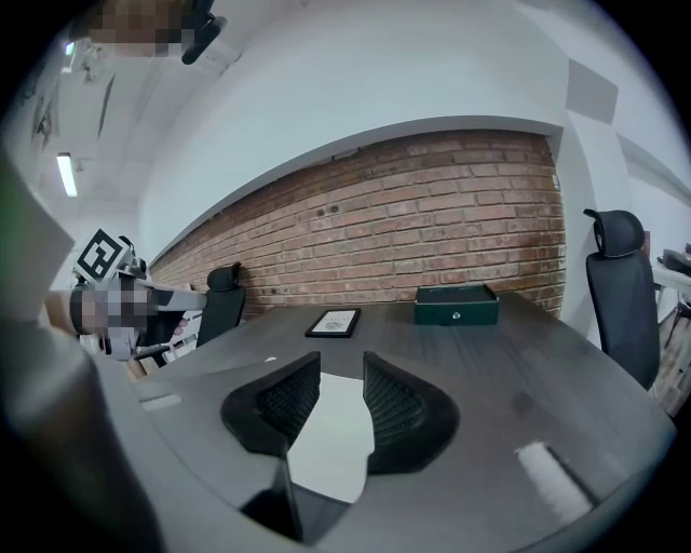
Work out how far pixel x=356, y=159 is from the camera's viewpoint.
=> 0.623 meters.
What depth would a depth sensor at the camera report for pixel x=253, y=252?
=> 0.916 meters.
Give me the range from the camera to pixel x=243, y=347.
=> 0.480 meters.
